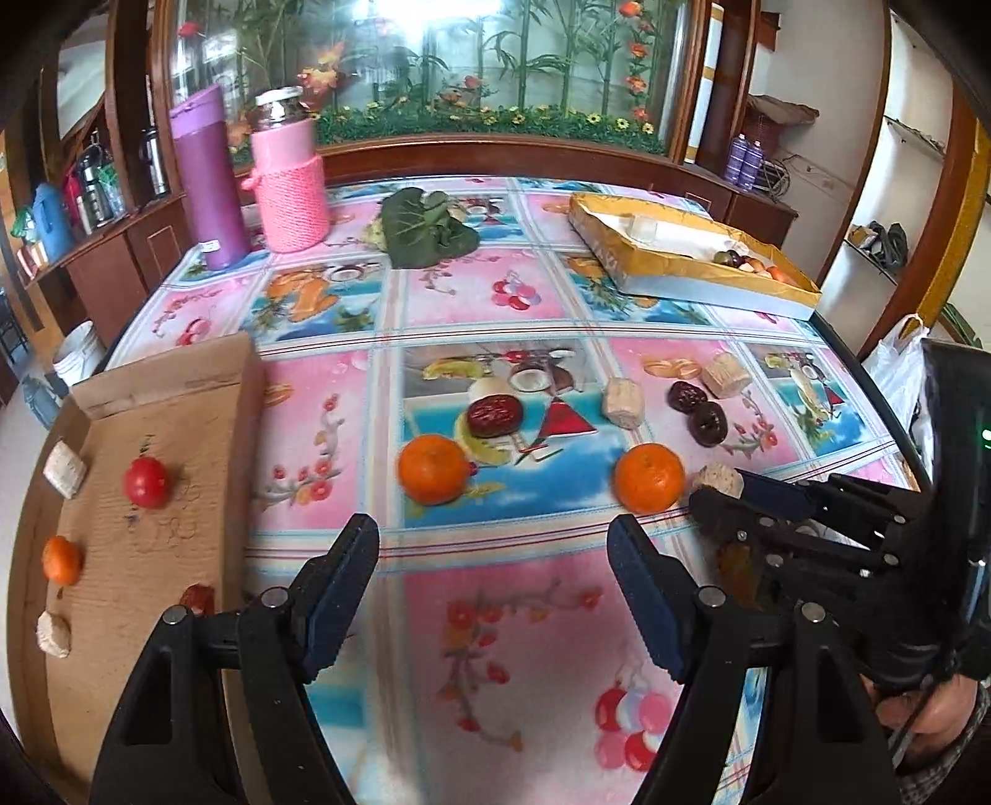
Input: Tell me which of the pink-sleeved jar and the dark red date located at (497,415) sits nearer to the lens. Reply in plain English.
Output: Looking at the pink-sleeved jar and the dark red date located at (497,415), the camera sits closer to the dark red date.
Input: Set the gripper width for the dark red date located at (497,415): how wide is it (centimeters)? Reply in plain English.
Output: To grasp the dark red date located at (497,415), the gripper must open about 3.1 centimeters.
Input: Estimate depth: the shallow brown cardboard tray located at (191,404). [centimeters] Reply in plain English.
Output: The camera sees the shallow brown cardboard tray located at (191,404) at a depth of 20.5 centimeters.
